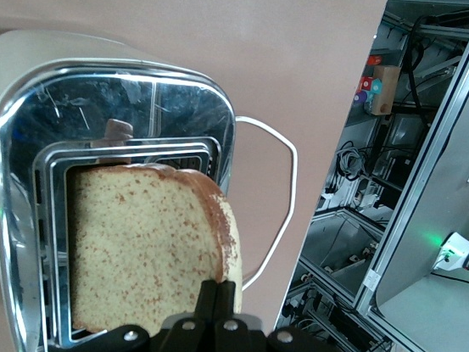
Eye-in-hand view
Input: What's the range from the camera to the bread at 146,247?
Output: 7.3 inches.
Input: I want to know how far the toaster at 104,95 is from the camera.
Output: 6.9 inches.
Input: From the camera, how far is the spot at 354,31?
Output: 21.4 inches.
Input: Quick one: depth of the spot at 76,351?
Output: 4.0 inches.
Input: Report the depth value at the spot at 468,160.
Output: 48.5 inches.
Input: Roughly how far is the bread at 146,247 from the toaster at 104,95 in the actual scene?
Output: 3.4 inches.
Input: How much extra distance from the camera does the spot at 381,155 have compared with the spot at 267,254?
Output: 54.5 inches.
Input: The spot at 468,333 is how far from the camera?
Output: 52.4 inches.
